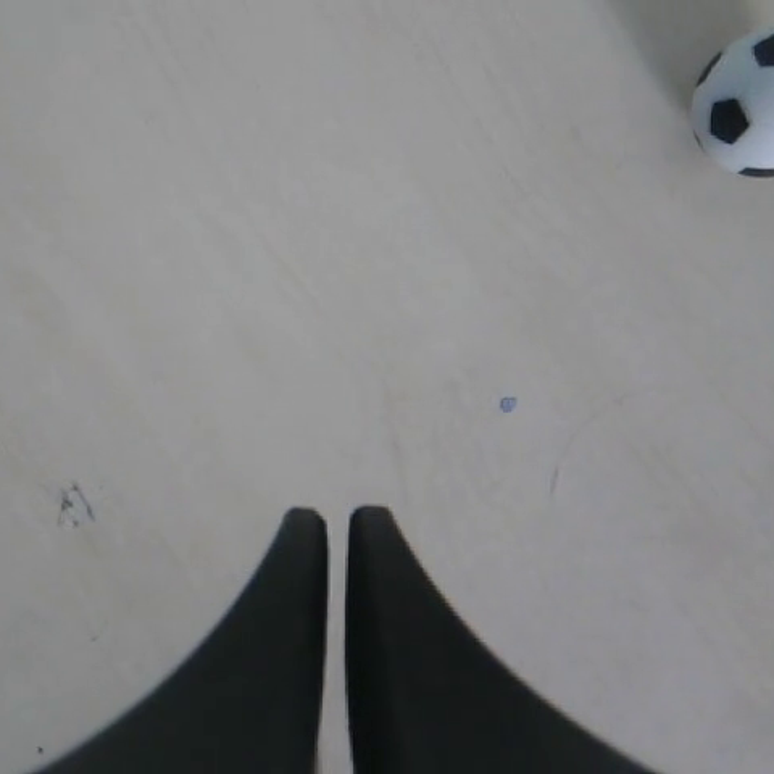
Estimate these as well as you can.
The horizontal and vertical correction to target the soccer ball is 3.9 in to the right and 2.4 in up.
Ignoring sideways offset, the soccer ball is ahead of the fingertips along the gripper's pointing direction by 3.5 in.
